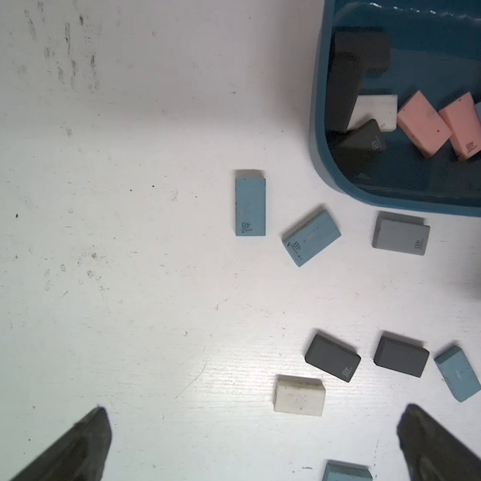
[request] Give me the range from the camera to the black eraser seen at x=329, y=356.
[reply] Approximately 25.9 cm.
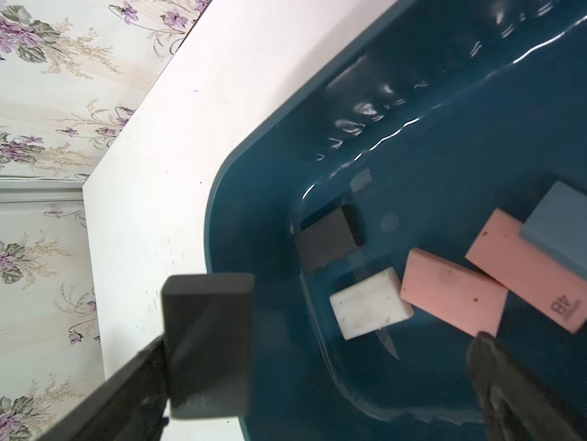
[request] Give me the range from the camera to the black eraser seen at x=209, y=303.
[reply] Approximately 7.9 cm.
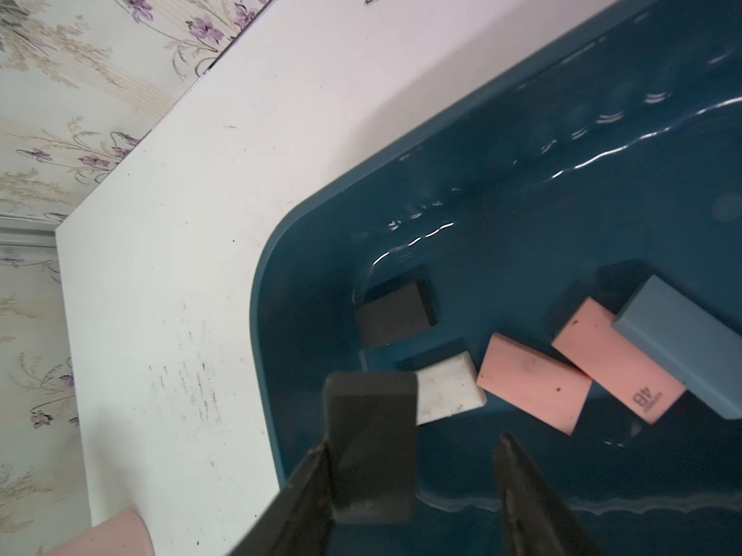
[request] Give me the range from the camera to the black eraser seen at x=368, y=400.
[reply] Approximately 8.1 cm.
